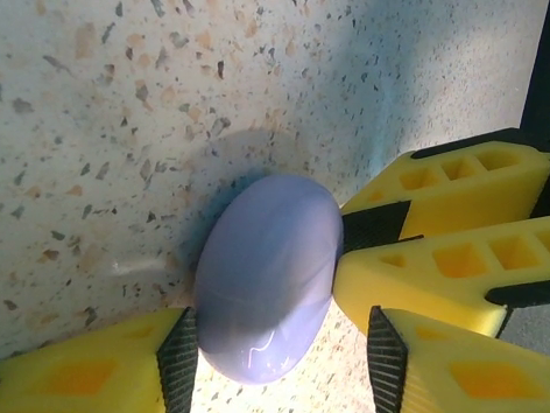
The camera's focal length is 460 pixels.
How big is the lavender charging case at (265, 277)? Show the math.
Real span ≈ 4.8 cm
Opposite edges: (239, 382), (291, 175)
Span in the image = √((291 - 239)² + (382 - 175)²) = 213 px
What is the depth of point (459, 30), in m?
0.235
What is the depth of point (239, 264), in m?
0.093
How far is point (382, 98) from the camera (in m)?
0.169
